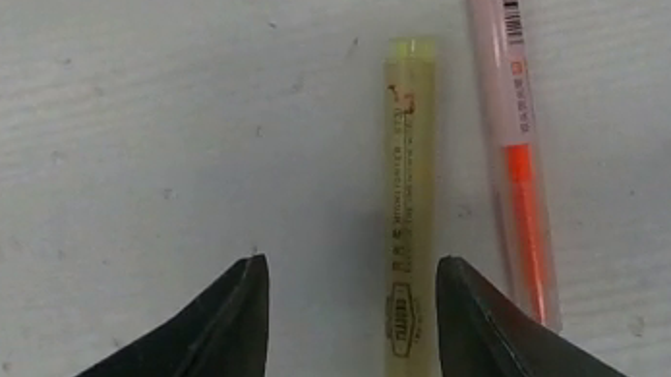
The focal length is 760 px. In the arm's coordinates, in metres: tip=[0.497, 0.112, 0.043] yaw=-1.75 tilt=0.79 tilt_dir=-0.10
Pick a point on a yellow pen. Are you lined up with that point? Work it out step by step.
Yellow pen: at (405, 254)
Where the gripper would land, going straight down: (361, 214)
Offset right in the image ~ 0.011 m
Offset up in the image ~ -0.009 m
Image right, in the arm's axes = (cos(yaw), sin(yaw)) = (cos(-1.75), sin(-1.75)) = (-0.178, -0.984)
Image up, in the arm's axes = (-sin(yaw), cos(yaw)) = (0.984, -0.178)
Move = offset right * image right + offset up * image up = 0.011 * (-0.178, -0.984) + (-0.009) * (0.984, -0.178) = (-0.011, -0.009) m
Goal = tip + move = (0.497, 0.112) + (-0.011, -0.009) = (0.486, 0.103) m
Distance to move = sqrt((-0.011)**2 + (-0.009)**2) = 0.014 m
Lined up (within 0.02 m)? 0.014 < 0.02, so yes
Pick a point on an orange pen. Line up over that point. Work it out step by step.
Orange pen: at (497, 22)
Where the gripper would land, going straight down: (361, 214)
Offset right in the image ~ 0.031 m
Offset up in the image ~ 0.044 m
Image right, in the arm's axes = (cos(yaw), sin(yaw)) = (cos(-1.75), sin(-1.75)) = (-0.178, -0.984)
Image up, in the arm's axes = (-sin(yaw), cos(yaw)) = (0.984, -0.178)
Move = offset right * image right + offset up * image up = 0.031 * (-0.178, -0.984) + 0.044 * (0.984, -0.178) = (0.038, -0.038) m
Goal = tip + move = (0.497, 0.112) + (0.038, -0.038) = (0.535, 0.074) m
Distance to move = sqrt(0.038**2 + (-0.038)**2) = 0.054 m
Lined up to begin with (within 0.02 m)? 0.054 >= 0.02, so no
